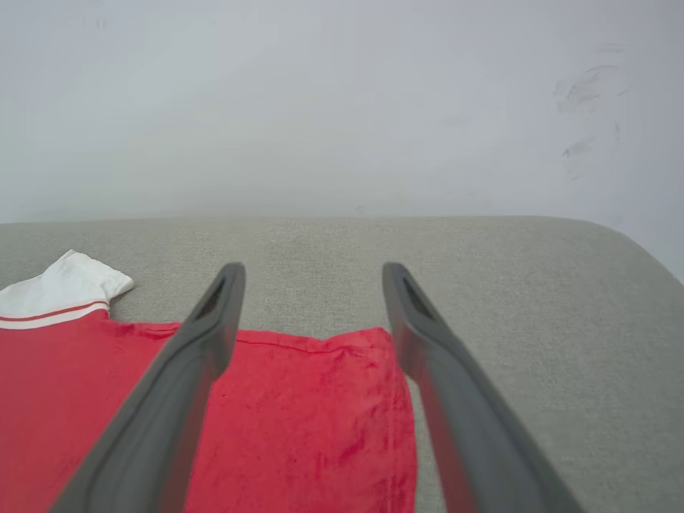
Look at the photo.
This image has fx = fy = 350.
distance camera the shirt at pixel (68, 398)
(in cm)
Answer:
I'd say 25.2 cm.
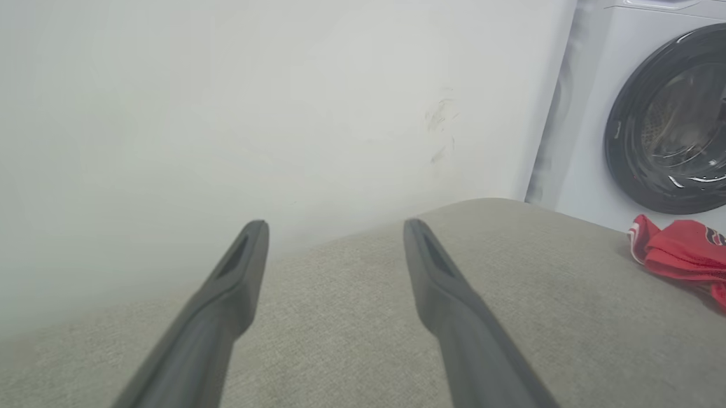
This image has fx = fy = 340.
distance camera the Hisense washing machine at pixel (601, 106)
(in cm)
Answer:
I'd say 87.4 cm.
